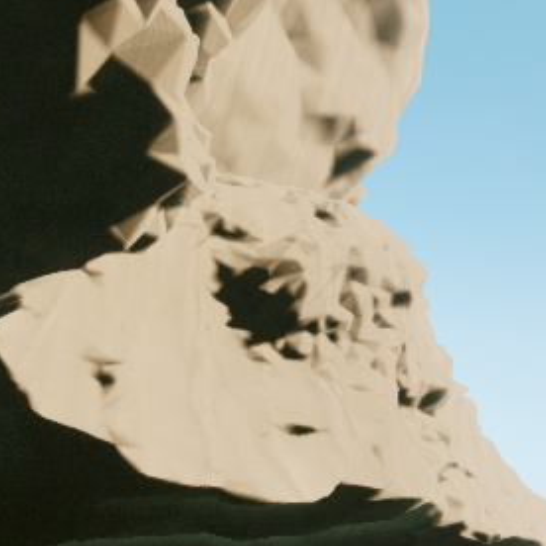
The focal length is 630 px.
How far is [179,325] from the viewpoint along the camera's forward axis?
45.7ft

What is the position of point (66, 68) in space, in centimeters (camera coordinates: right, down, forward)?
(-405, -402, 1160)

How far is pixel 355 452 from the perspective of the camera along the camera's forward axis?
1239 cm

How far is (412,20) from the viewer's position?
30163 millimetres

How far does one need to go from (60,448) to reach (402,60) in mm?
26809

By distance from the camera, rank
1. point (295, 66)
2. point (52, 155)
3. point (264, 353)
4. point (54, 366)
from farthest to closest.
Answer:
1. point (295, 66)
2. point (264, 353)
3. point (52, 155)
4. point (54, 366)

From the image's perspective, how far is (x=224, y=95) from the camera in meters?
21.4

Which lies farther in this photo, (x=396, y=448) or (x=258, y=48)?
(x=258, y=48)

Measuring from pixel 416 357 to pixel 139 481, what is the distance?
10.3m

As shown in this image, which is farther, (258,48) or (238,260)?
(258,48)

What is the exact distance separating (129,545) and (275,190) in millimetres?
11541

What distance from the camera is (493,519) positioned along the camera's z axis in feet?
59.7

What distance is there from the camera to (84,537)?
978 centimetres

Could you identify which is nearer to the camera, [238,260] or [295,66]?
[238,260]

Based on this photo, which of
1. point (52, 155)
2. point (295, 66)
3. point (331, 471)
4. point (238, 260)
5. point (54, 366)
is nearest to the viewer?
point (54, 366)

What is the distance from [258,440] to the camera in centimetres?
1147

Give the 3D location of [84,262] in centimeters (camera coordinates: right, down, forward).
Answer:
(-427, -25, 1370)

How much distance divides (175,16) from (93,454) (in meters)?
8.91

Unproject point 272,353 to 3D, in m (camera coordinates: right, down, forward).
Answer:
(-0.14, 1.81, 15.18)

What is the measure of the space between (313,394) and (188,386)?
319cm

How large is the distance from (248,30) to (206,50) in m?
3.81

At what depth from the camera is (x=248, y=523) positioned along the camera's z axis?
11.6 meters

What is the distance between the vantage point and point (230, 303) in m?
16.0
